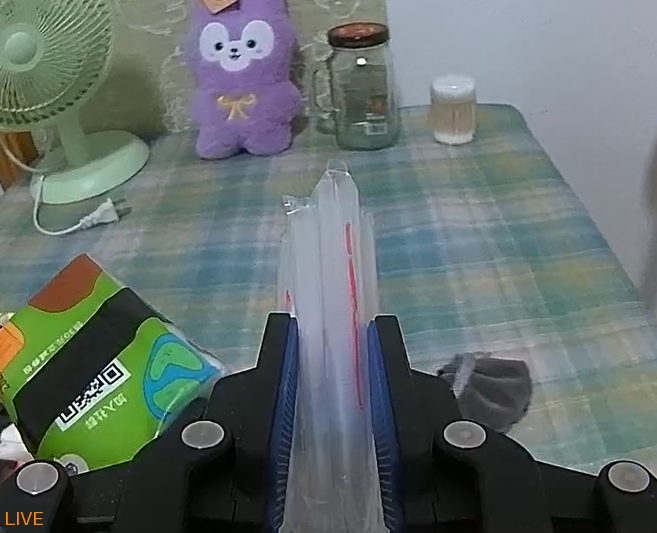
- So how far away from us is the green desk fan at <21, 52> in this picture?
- about 17.6 inches
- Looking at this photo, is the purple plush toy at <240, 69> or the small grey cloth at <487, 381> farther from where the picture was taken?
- the purple plush toy
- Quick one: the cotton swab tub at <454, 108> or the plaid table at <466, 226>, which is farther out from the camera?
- the cotton swab tub
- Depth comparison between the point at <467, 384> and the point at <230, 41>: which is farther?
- the point at <230, 41>
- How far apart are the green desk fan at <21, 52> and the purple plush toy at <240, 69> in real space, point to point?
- about 10.0 inches
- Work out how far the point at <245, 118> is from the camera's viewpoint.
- about 23.8 inches
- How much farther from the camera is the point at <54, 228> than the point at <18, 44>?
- about 4.6 inches
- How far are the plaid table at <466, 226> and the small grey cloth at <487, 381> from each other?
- about 8.3 inches
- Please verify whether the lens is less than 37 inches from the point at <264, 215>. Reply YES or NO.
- YES
